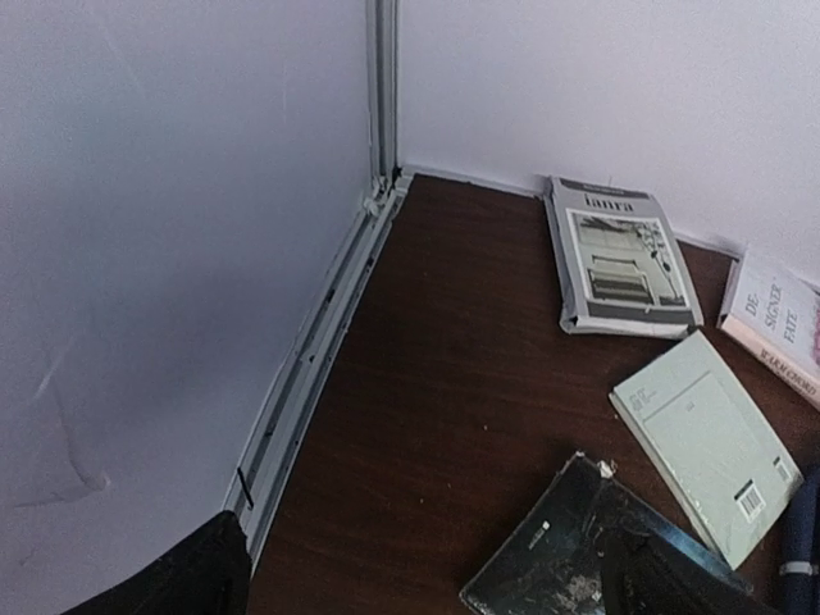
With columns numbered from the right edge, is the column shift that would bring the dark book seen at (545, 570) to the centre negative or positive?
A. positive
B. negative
A
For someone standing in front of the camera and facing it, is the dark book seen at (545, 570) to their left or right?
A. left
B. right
A
